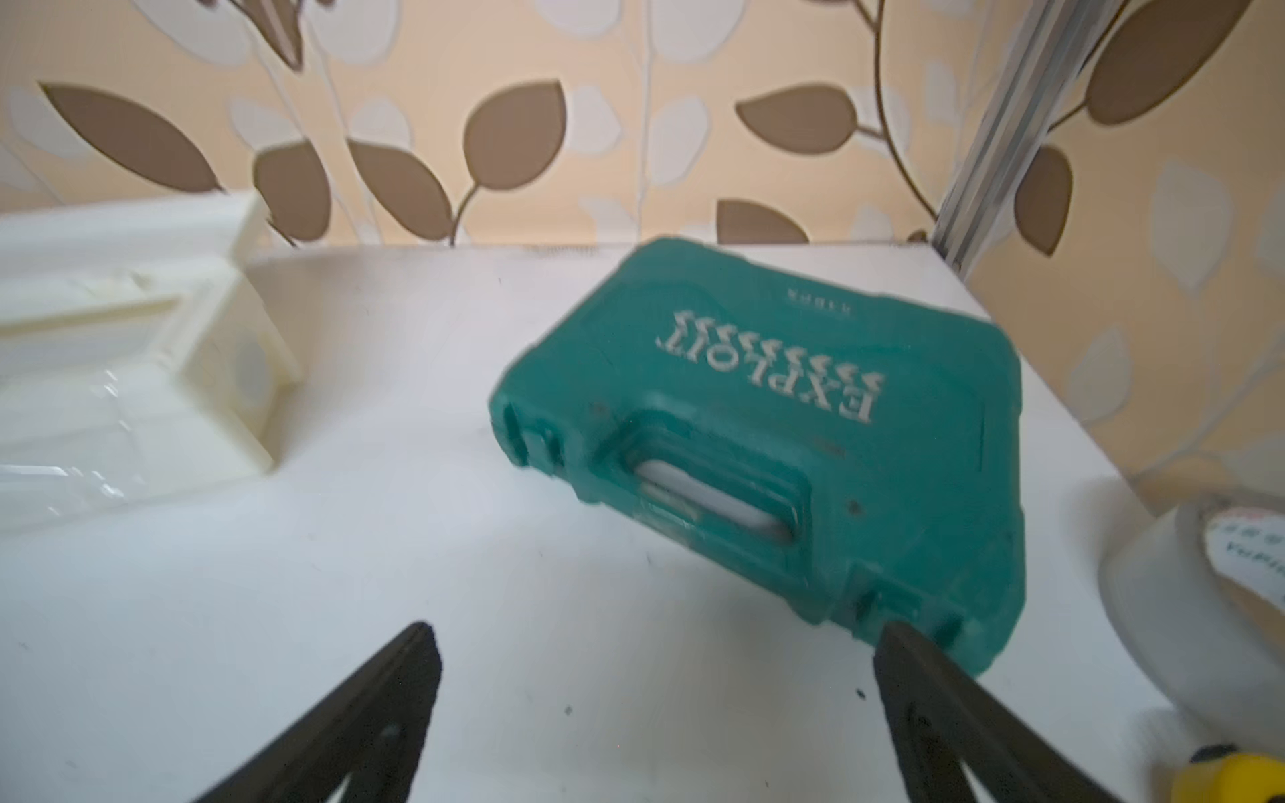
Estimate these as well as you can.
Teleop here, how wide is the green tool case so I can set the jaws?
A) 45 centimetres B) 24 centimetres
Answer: B)
